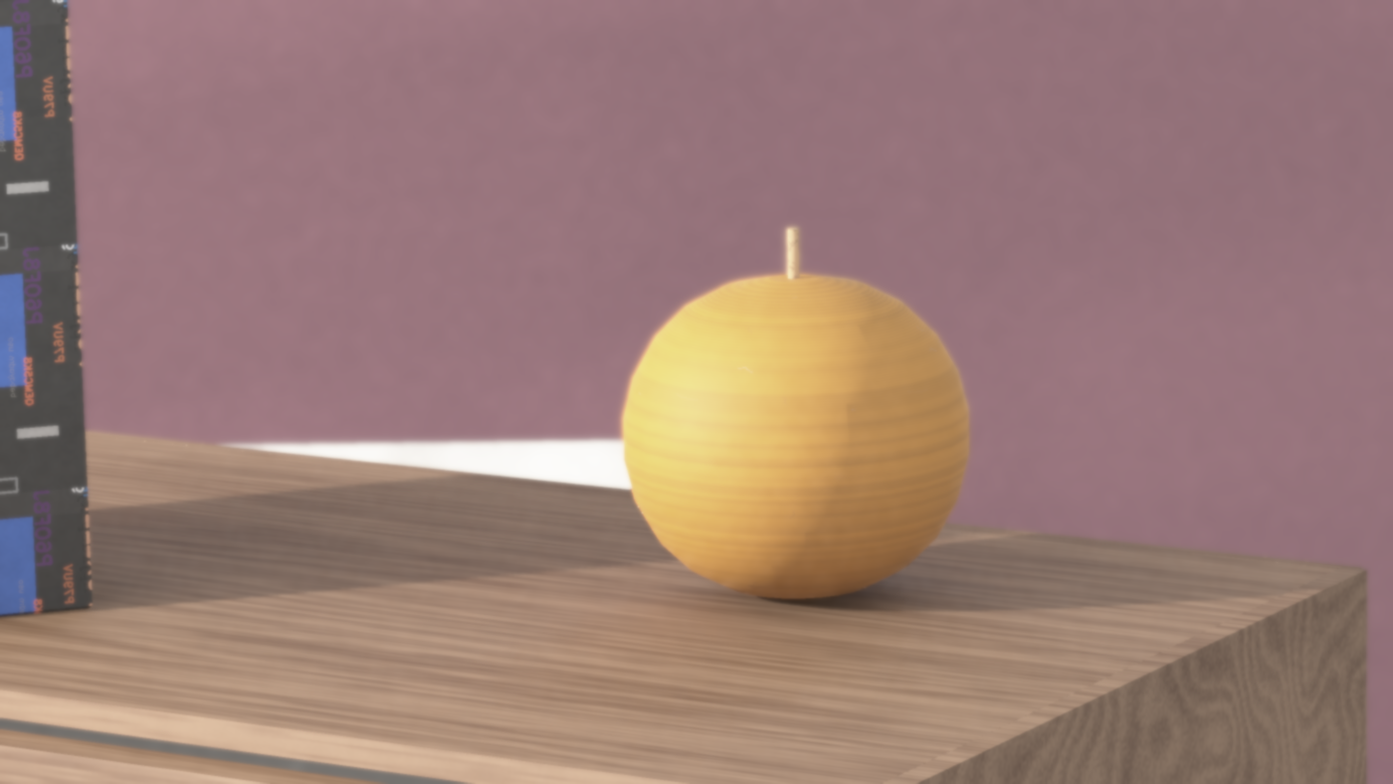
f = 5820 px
The image puts the spot at pixel (171, 756) at a depth of one hundred ten centimetres.
The image puts the spot at pixel (12, 339) at a depth of one hundred eighteen centimetres.
The image puts the spot at pixel (1372, 463) at a depth of five hundred forty-one centimetres.
The image puts the spot at pixel (1243, 677) at a depth of one hundred sixteen centimetres.
The image puts the spot at pixel (506, 629) at a depth of one hundred seventeen centimetres.
